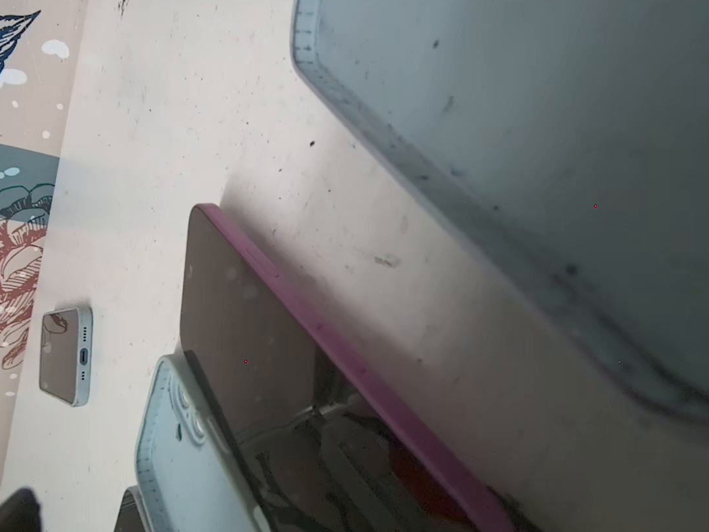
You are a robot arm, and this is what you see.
Operator: Farther one, the point at (135, 56) or the point at (183, 88)?
1: the point at (183, 88)
2: the point at (135, 56)
Robot: 2
Operator: which of the point at (28, 257) and the point at (344, 465) does the camera see from farther away
1: the point at (28, 257)
2: the point at (344, 465)
Robot: 1
Operator: I'd like to know the distance between the point at (344, 465) and the point at (28, 257).
1: 1004 mm
2: 564 mm
Robot: 2
Operator: Please compare the point at (245, 404) and the point at (21, 425) and say which is nearer to the camera.
1: the point at (245, 404)
2: the point at (21, 425)
Robot: 1
